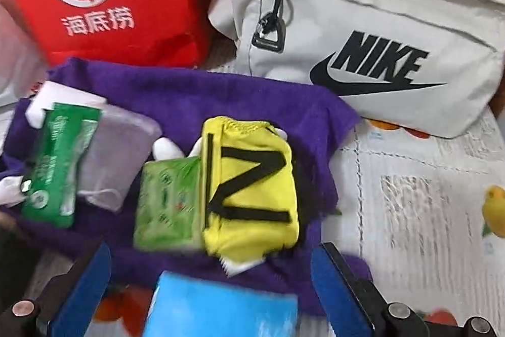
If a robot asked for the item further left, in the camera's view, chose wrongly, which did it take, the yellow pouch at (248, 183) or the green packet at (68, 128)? the yellow pouch
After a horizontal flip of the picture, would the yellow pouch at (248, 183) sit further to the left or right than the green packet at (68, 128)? left
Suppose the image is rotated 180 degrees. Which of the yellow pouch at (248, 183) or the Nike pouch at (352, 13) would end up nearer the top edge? the yellow pouch
